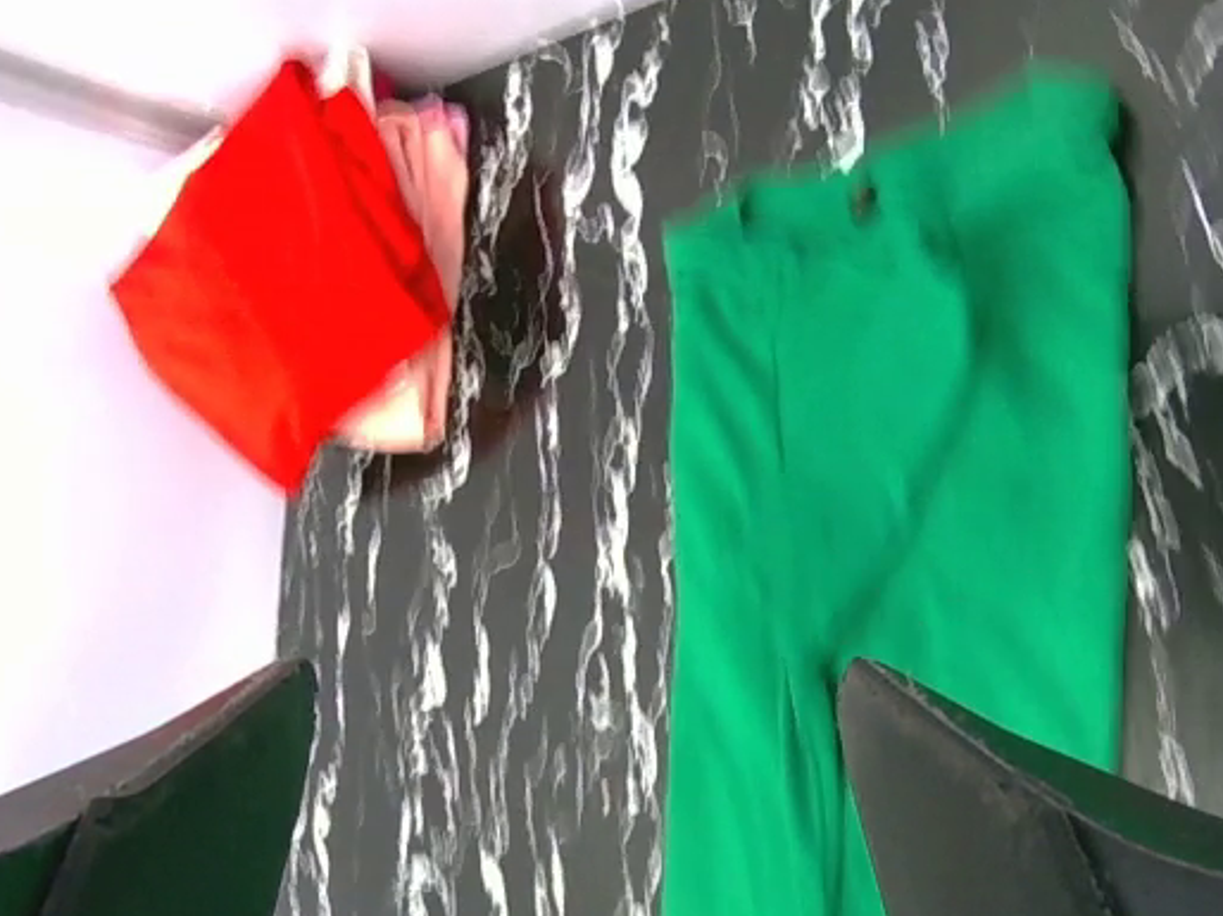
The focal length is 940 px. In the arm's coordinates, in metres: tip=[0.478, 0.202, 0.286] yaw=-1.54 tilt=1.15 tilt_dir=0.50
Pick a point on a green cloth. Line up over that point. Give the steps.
Green cloth: at (900, 465)
Where the gripper would land: (1103, 653)
Error right in the image ≈ -0.072 m
Error up in the image ≈ 0.078 m
Image right, in the arm's axes = (cos(yaw), sin(yaw)) = (cos(-1.54), sin(-1.54)) = (0.031, -1.000)
Image up, in the arm's axes = (-sin(yaw), cos(yaw)) = (1.000, 0.031)
Move = error right × image right + error up × image up = -0.072 × (0.031, -1.000) + 0.078 × (1.000, 0.031) = (0.076, 0.074) m
Target = tip + move = (0.478, 0.202) + (0.076, 0.074) = (0.554, 0.276) m
Length of the move = √(0.076² + 0.074²) = 0.106 m
Lined up already (within 0.02 m)? 0.106 ≥ 0.02, so no
